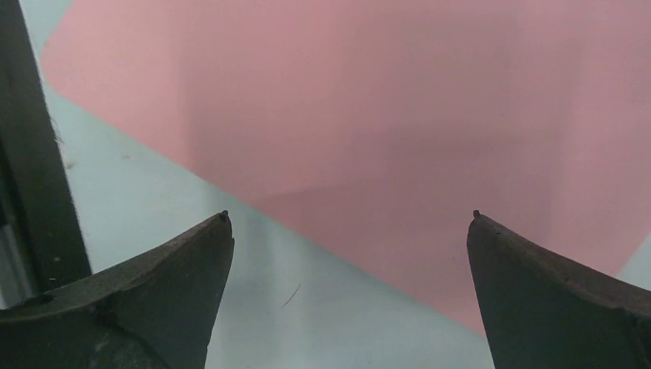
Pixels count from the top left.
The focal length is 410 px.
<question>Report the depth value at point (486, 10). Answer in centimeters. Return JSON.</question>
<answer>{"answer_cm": 16.9}</answer>
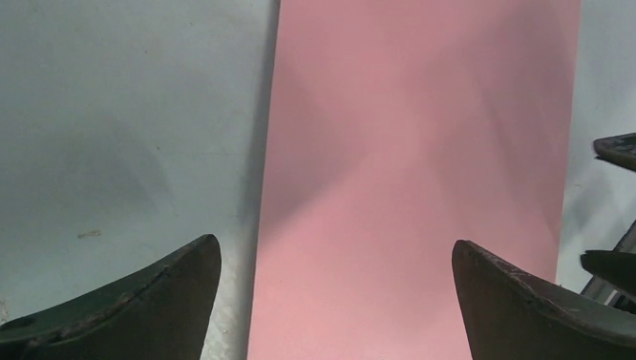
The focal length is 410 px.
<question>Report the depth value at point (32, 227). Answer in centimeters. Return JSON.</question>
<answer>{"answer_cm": 14.4}</answer>
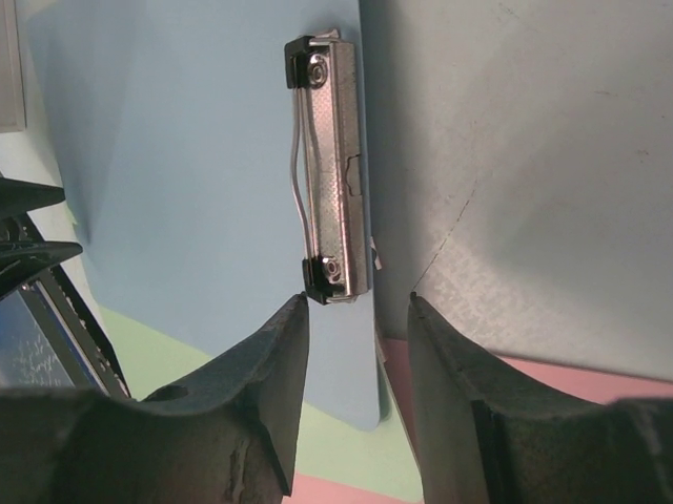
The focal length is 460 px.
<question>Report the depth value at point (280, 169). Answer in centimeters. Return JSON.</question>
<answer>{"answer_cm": 20.0}</answer>
